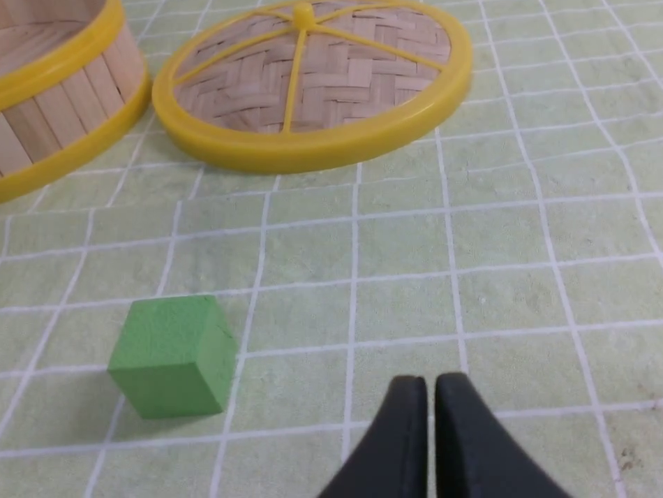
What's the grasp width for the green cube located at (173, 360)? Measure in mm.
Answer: 51 mm or so.
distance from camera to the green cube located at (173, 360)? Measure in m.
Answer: 0.240 m or so.
